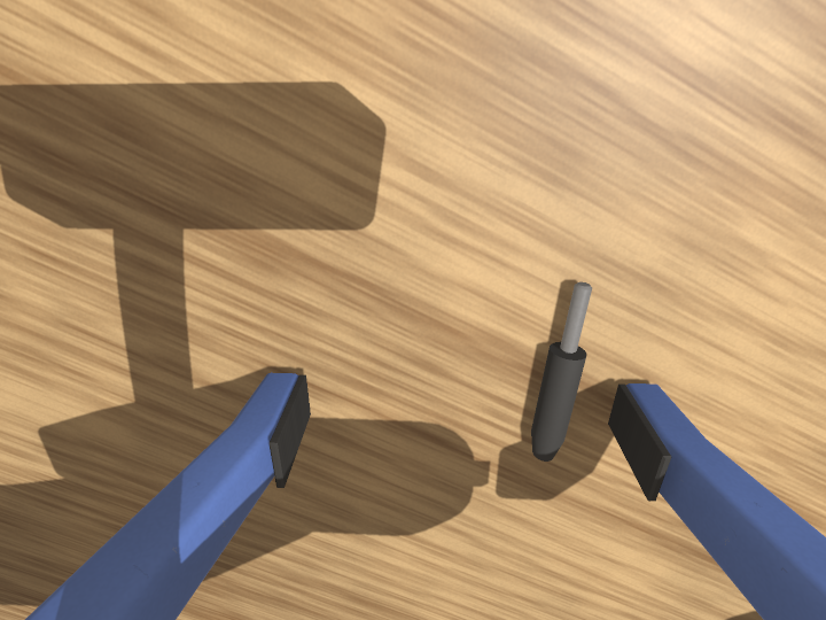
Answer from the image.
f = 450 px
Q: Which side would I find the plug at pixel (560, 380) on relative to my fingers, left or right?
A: right
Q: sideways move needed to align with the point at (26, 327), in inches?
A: left 5 inches
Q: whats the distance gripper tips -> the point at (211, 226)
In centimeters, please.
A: 8 centimeters
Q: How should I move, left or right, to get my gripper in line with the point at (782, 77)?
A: right
